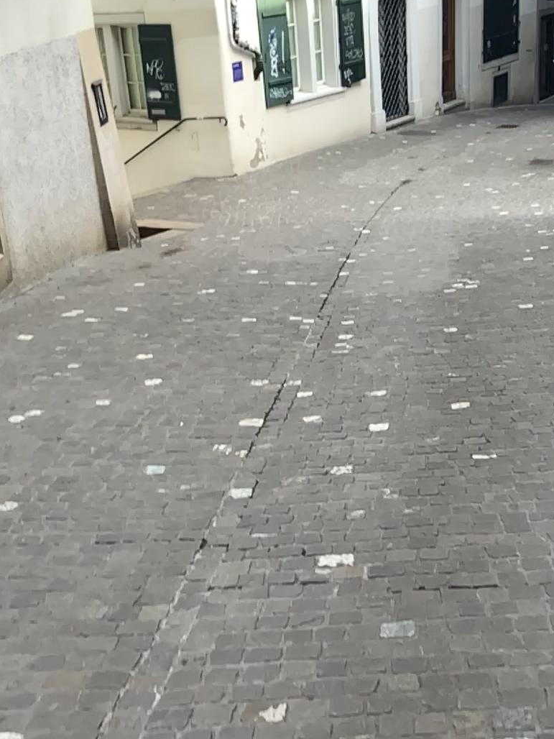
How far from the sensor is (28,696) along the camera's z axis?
3151mm

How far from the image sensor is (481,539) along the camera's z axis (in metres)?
3.92

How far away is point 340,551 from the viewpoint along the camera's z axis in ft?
13.0

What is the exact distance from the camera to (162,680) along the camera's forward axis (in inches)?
125

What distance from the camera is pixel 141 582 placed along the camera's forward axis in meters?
3.85

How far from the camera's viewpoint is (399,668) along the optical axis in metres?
3.08

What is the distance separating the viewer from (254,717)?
115 inches
